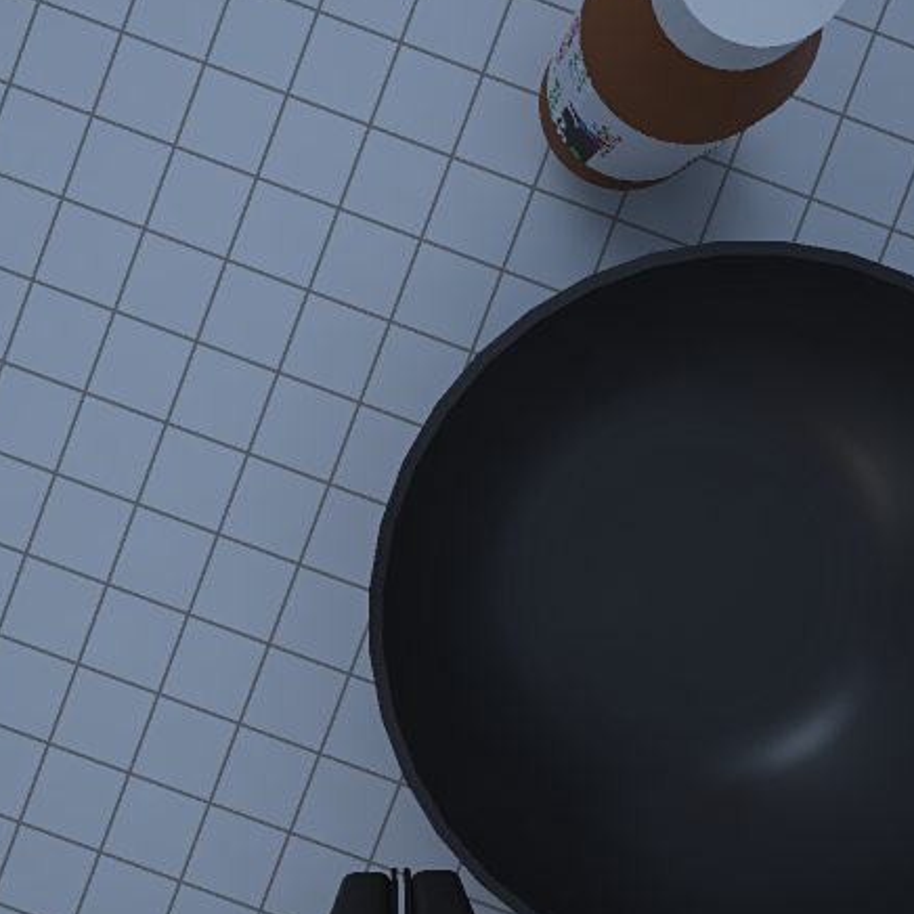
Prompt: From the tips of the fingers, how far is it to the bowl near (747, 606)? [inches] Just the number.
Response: 5.6

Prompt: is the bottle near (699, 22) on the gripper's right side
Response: Yes.

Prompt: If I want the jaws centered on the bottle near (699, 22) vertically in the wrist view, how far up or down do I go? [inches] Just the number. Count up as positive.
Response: 5.3

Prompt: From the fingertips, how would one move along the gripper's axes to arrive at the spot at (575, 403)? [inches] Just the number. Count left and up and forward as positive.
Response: -1.8, 2.7, 4.0

